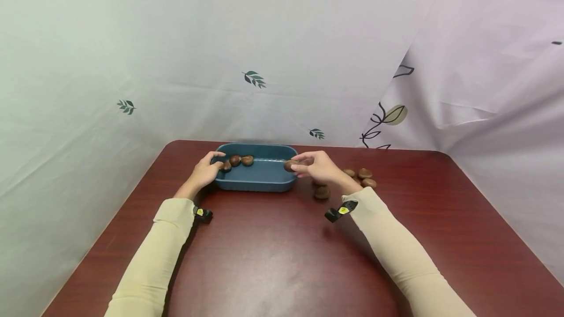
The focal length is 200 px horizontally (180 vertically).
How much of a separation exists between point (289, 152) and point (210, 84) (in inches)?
11.91

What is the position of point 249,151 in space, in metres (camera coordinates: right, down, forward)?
(-0.116, -0.025, 0.633)

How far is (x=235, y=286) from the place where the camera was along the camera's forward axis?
39.5cm

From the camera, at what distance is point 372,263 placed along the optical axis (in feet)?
1.47

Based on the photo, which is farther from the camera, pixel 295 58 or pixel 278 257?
pixel 295 58

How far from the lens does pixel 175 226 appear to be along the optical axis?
0.41 metres

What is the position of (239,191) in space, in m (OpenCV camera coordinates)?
(-0.133, 0.103, 0.575)

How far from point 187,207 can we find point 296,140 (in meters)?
0.41

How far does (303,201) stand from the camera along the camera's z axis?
22.33 inches

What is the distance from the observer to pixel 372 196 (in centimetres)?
39.9

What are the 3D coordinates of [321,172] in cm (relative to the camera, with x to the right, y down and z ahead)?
(7.7, 3.3, 43.7)

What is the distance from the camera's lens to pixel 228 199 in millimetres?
558

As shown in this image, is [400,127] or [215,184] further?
[400,127]

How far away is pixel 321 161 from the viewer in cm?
45.8

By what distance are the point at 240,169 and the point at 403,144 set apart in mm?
572

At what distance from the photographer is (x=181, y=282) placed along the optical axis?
0.40 meters

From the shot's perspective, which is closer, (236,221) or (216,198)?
(236,221)

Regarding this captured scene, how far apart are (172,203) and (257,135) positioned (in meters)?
0.36

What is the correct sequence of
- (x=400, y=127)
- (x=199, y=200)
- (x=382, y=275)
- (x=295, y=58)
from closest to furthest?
(x=382, y=275) < (x=295, y=58) < (x=199, y=200) < (x=400, y=127)

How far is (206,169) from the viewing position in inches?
19.84

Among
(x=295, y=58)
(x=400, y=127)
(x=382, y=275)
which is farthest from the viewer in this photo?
(x=400, y=127)

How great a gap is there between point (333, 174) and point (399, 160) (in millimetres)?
395

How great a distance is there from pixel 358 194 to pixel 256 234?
0.26 metres
